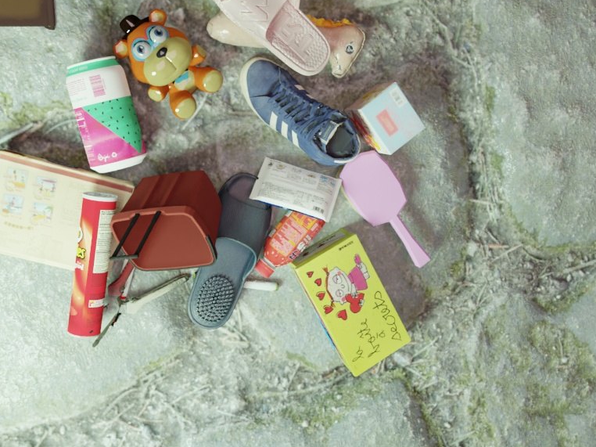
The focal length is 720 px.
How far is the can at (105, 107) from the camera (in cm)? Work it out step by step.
Edges: (90, 60), (121, 169)
Physical size across the line of sight ≈ 17.4 cm
Size in the image = √((121 − 90)² + (169 − 60)²) = 113 px
Distance from the camera = focal length × physical size / size in the image = 720 × 17.4 / 113 = 110.9 cm
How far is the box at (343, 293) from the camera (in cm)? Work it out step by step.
Edges: (320, 241), (383, 359)
Physical size across the line of sight ≈ 22.9 cm
Size in the image = √((383 − 320)² + (359 − 241)²) = 134 px
Distance from the camera = focal length × physical size / size in the image = 720 × 22.9 / 134 = 123.0 cm
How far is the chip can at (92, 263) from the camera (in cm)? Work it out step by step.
Edges: (99, 191), (84, 337)
Physical size across the line of sight ≈ 22.0 cm
Size in the image = √((99 − 84)² + (337 − 191)²) = 147 px
Distance from the camera = focal length × physical size / size in the image = 720 × 22.0 / 147 = 107.8 cm
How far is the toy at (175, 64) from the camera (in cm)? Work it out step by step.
Edges: (119, 24), (197, 104)
Physical size across the line of sight ≈ 17.3 cm
Size in the image = √((197 − 119)² + (104 − 24)²) = 112 px
Distance from the camera = focal length × physical size / size in the image = 720 × 17.3 / 112 = 111.2 cm
